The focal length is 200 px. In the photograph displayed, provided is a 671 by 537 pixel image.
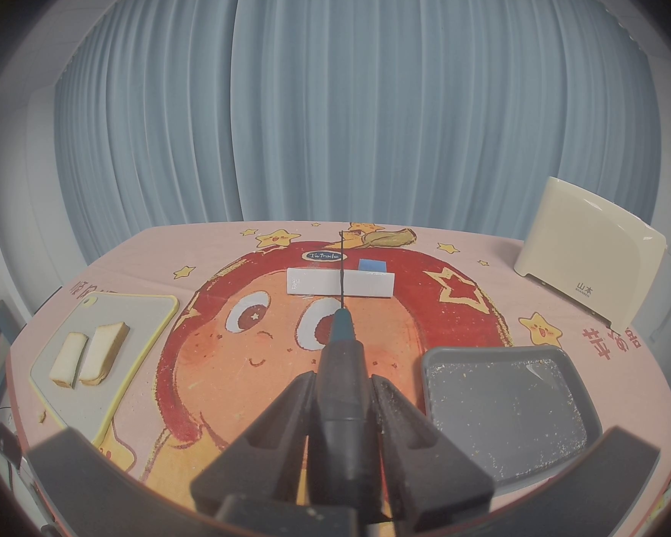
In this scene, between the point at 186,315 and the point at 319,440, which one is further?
the point at 186,315

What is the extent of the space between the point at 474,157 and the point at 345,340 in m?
1.001

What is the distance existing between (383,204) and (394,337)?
0.806 meters

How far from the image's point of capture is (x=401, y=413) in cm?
5.7

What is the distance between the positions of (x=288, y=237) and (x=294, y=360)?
0.255m

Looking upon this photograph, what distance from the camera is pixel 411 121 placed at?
666mm

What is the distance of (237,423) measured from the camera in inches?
4.02

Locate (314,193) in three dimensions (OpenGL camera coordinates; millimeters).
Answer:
(-101, 360, -918)

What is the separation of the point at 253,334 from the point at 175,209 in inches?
53.66

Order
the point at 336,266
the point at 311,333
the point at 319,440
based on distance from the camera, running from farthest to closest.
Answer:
1. the point at 336,266
2. the point at 311,333
3. the point at 319,440

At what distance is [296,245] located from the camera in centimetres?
33.0

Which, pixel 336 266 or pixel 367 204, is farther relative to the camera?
pixel 367 204

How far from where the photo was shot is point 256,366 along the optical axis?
141 millimetres

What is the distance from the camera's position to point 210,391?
4.69 inches

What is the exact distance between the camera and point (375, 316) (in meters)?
0.187

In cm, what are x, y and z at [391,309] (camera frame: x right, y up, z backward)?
(5.7, -4.2, -19.4)

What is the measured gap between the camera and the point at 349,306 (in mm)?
200

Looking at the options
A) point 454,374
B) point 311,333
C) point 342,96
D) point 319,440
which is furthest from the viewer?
point 342,96

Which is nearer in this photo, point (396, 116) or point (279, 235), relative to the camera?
point (279, 235)

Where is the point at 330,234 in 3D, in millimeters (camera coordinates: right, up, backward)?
(-10, 65, -369)

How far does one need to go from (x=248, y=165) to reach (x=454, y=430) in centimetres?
105.0

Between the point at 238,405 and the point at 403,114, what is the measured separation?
0.973 m

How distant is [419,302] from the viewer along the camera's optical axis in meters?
0.202
